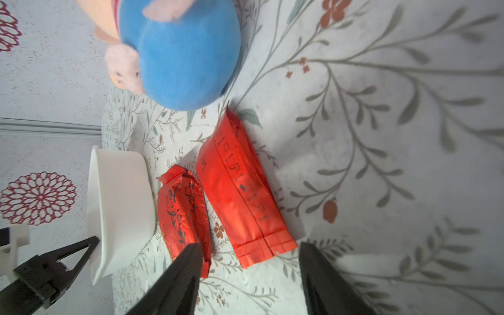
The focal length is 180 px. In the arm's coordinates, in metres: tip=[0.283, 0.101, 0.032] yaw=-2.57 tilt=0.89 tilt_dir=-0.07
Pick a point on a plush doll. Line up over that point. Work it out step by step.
Plush doll: at (174, 58)
Where the gripper would land: (271, 243)
Gap right in the image: about -0.030 m
Gap up in the image: about 0.100 m
Image right, in the arm's axes = (cos(yaw), sin(yaw)) = (cos(-2.57), sin(-2.57)) = (-0.841, -0.541)
Image up, in the arm's axes = (-sin(yaw), cos(yaw)) = (0.541, -0.841)
Move = gap right * image right + gap up * image up = -0.030 * (-0.841, -0.541) + 0.100 * (0.541, -0.841) = (0.079, -0.068) m
Target = tip + move = (0.283, 0.101) + (0.079, -0.068) = (0.362, 0.033) m
Length of the move = sqrt(0.079^2 + (-0.068)^2) = 0.104 m
Lined up to begin with (within 0.02 m)? 0.104 >= 0.02, so no
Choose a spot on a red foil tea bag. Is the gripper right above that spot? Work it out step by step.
Red foil tea bag: at (231, 175)
Where the gripper would land: (271, 243)
Gap right in the image: about -0.028 m
Gap up in the image: about 0.038 m
Image right, in the arm's axes = (cos(yaw), sin(yaw)) = (cos(-2.57), sin(-2.57)) = (-0.841, -0.541)
Image up, in the arm's axes = (-sin(yaw), cos(yaw)) = (0.541, -0.841)
Move = gap right * image right + gap up * image up = -0.028 * (-0.841, -0.541) + 0.038 * (0.541, -0.841) = (0.044, -0.017) m
Target = tip + move = (0.283, 0.101) + (0.044, -0.017) = (0.327, 0.084) m
Length of the move = sqrt(0.044^2 + (-0.017)^2) = 0.047 m
Lined up (within 0.02 m)? 0.047 >= 0.02, so no
